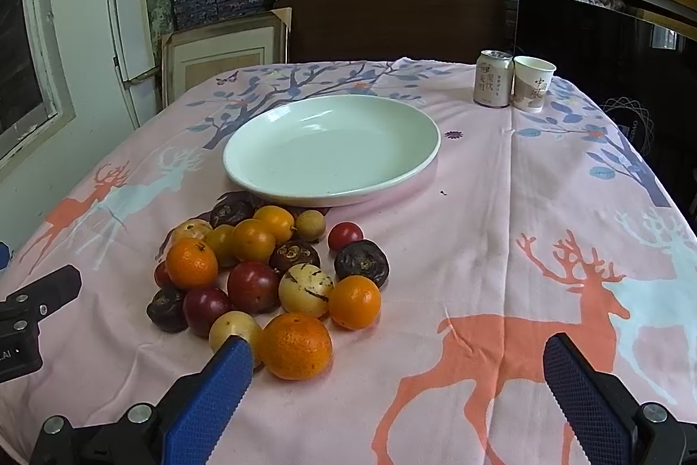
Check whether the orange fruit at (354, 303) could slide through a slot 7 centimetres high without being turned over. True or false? True
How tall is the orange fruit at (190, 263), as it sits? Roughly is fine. 4 centimetres
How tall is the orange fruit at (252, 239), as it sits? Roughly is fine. 4 centimetres
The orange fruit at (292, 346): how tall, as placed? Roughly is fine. 4 centimetres
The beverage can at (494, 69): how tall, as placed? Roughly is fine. 9 centimetres
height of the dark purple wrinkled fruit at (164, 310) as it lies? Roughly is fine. 2 centimetres
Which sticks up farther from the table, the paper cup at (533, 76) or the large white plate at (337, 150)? The paper cup
